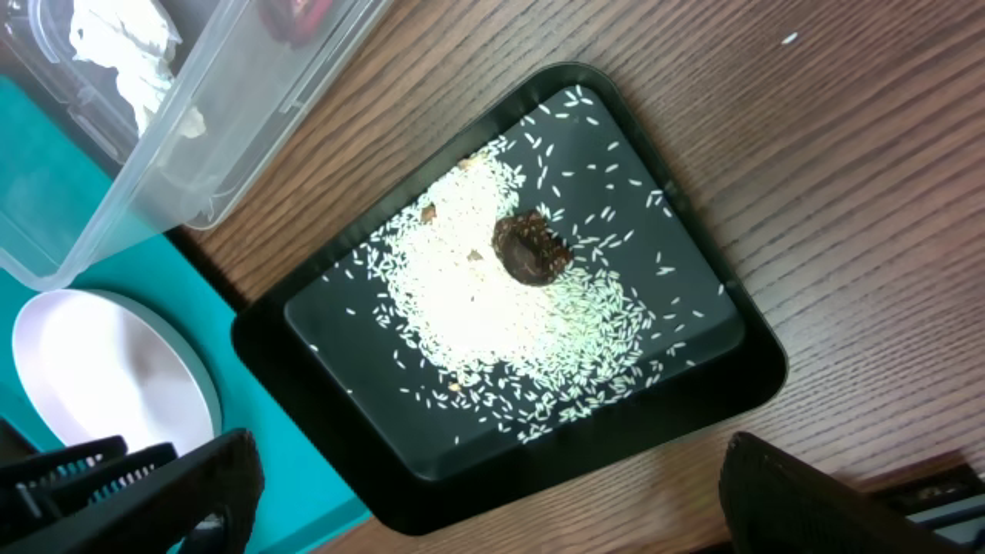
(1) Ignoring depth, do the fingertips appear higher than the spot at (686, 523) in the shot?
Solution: yes
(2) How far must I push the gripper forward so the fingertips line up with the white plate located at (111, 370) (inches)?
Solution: approx. 10.4 inches
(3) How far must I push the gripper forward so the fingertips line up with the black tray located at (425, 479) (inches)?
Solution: approx. 7.7 inches
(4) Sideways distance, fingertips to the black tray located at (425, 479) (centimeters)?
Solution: left 4.7 centimeters
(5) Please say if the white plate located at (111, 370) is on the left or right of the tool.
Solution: left
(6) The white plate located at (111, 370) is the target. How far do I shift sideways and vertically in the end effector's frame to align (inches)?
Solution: left 12.3 inches; down 6.7 inches
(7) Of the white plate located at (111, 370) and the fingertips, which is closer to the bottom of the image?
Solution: the fingertips
